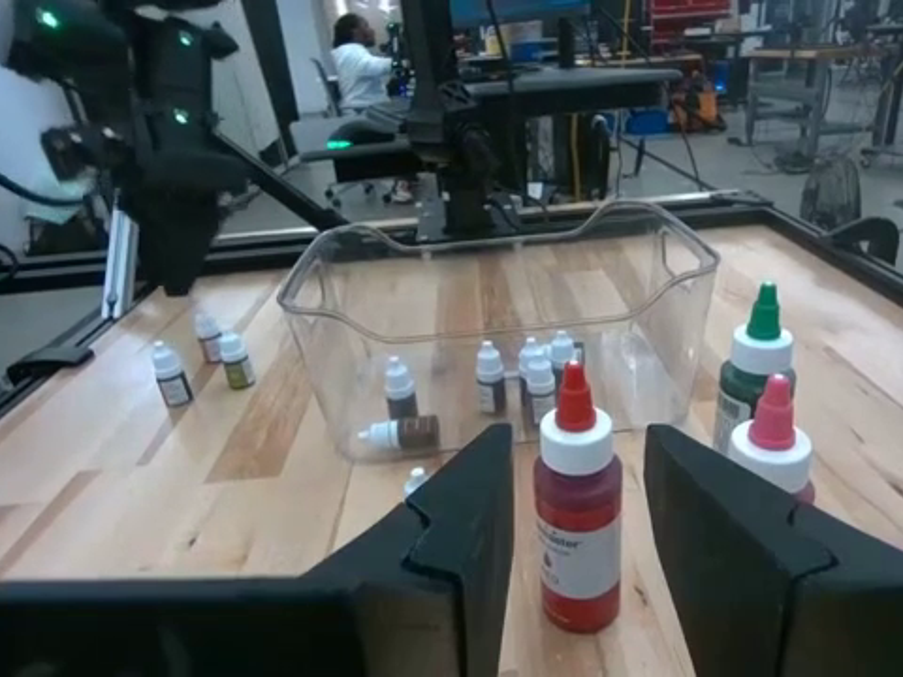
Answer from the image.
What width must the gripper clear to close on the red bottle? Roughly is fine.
~33mm
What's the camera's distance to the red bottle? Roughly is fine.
~226mm
